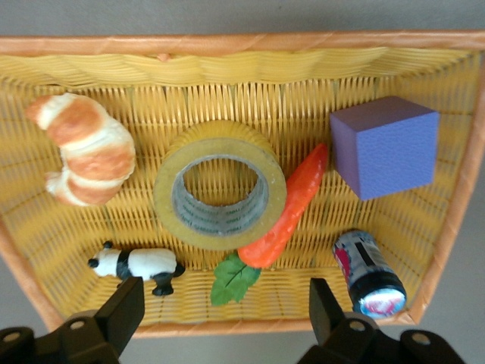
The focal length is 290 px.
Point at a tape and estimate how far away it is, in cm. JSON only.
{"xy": [202, 225], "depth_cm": 27.3}
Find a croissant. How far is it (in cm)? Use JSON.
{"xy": [96, 145], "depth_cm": 22.3}
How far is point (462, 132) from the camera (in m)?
0.227
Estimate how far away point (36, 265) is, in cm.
27.2
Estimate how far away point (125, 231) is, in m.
0.315
